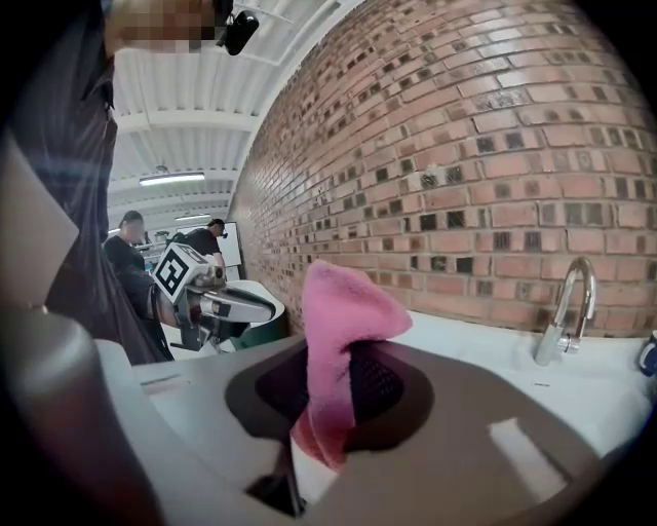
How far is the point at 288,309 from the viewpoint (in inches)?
54.35

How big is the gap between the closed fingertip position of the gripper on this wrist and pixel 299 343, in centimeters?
2.1

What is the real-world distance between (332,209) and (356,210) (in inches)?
6.01

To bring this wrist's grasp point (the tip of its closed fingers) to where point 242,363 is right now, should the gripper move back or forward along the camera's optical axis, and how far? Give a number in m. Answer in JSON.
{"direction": "back", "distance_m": 0.050}

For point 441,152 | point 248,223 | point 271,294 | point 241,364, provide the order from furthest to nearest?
point 248,223 > point 271,294 > point 441,152 > point 241,364

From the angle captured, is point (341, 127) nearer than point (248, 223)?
Yes

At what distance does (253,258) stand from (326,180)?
1.948 meters

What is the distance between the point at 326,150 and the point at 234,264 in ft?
10.429

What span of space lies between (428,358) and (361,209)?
1.888ft

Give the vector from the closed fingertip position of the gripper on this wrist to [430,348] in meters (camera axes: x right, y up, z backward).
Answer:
(0.279, -0.192, -0.240)

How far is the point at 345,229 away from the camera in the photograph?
2.182 ft

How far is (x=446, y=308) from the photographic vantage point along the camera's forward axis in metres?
0.394

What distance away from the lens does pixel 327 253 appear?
2.587 ft

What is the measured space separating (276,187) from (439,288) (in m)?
1.276

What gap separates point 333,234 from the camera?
73.3cm

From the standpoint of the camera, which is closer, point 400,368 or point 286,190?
point 400,368

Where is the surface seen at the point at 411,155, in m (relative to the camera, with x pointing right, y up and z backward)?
(0.245, 0.317, -0.393)

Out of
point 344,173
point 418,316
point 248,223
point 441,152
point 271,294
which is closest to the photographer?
point 441,152

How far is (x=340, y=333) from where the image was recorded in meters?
0.080

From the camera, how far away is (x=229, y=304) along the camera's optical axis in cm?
18.8

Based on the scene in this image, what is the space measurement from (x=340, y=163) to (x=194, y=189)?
4.916 meters

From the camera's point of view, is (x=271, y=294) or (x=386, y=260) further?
(x=271, y=294)

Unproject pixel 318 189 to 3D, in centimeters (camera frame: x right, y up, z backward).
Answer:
(-6.3, 36.0, -76.0)

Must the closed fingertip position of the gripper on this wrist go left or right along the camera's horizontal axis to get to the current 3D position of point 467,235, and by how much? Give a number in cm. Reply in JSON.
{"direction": "right", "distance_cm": 36.3}

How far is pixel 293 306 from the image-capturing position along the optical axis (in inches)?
50.67

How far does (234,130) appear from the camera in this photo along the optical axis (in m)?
1.796

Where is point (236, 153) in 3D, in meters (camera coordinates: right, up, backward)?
(-1.830, 2.049, -2.394)
